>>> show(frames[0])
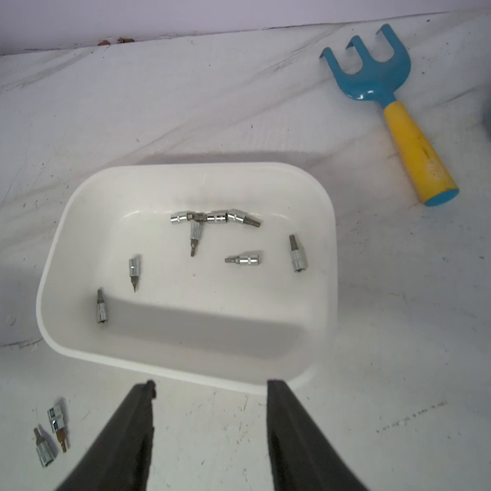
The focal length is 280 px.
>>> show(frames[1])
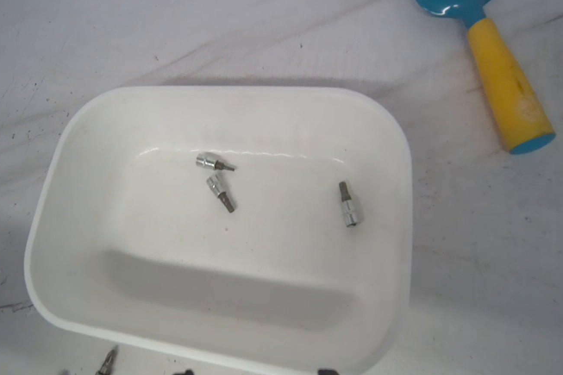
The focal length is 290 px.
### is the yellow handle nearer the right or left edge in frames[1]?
right

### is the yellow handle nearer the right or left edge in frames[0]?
right

